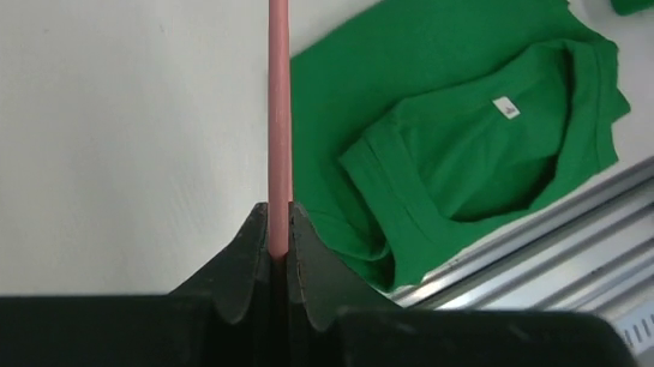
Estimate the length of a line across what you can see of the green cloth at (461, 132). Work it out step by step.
True size ≈ 21.6 cm
Endpoints: (383, 1), (513, 219)
Size in the image = sqrt((513 - 383)^2 + (219 - 1)^2) = 254 px
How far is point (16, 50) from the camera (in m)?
0.347
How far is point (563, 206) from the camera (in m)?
0.433
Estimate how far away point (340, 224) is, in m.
0.363
